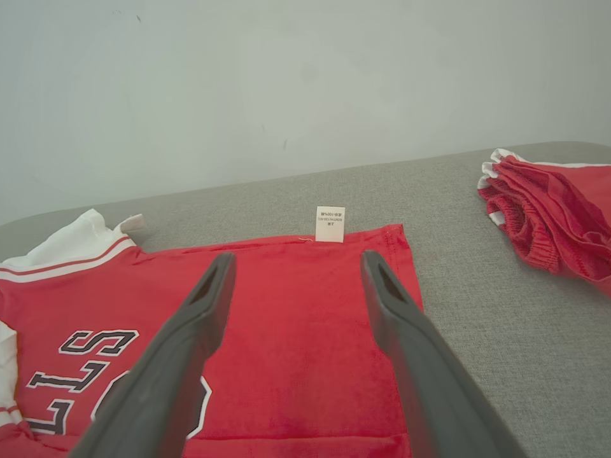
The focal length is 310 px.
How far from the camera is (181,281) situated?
11.20 inches

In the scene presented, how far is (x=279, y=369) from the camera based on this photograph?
0.201 meters

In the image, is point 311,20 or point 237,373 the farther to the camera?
point 311,20

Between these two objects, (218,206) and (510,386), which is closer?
(510,386)

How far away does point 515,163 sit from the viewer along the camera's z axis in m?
0.272

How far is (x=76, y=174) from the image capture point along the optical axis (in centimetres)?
68.2

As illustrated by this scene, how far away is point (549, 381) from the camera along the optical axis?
0.553ft

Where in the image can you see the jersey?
[296,318]

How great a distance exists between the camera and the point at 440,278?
0.786 feet

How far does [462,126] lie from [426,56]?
0.445ft

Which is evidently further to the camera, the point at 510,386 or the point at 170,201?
the point at 170,201

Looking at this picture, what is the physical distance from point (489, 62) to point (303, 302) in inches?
19.88

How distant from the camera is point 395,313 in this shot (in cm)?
8.0

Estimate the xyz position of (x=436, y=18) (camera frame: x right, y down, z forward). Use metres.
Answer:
(0.195, -0.314, 0.478)

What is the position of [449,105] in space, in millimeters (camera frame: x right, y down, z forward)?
(244, -209, 540)

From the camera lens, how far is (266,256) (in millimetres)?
290

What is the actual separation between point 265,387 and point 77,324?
0.636 feet

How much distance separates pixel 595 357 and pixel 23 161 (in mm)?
960
